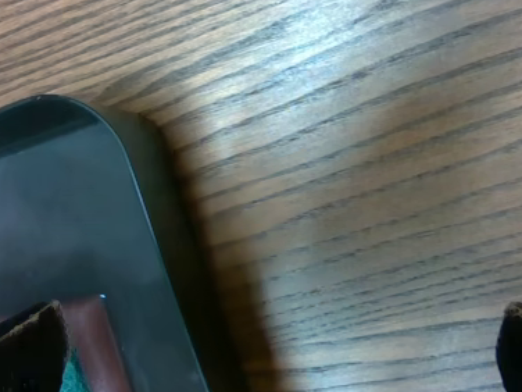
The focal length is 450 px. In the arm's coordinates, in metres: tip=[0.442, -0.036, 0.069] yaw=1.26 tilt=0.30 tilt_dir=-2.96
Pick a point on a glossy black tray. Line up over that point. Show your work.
Glossy black tray: at (14, 213)
Spot straight below the gripper: (310, 221)
Offset right in the picture ≈ -0.123 m
Offset up in the picture ≈ -0.002 m
Picture right, in the arm's axes = (cos(yaw), sin(yaw)) = (cos(1.26), sin(1.26)) = (0.306, 0.952)
Picture up, in the arm's axes = (-sin(yaw), cos(yaw)) = (-0.952, 0.306)
Move = offset right × picture right + offset up × picture up = -0.123 × (0.306, 0.952) + (-0.002) × (-0.952, 0.306) = (-0.036, -0.118) m
Goal = tip + move = (0.442, -0.036) + (-0.036, -0.118) = (0.406, -0.154) m
Length of the move = √((-0.036)² + (-0.118)²) = 0.123 m
Lined up already (within 0.02 m)? 0.123 ≥ 0.02, so no
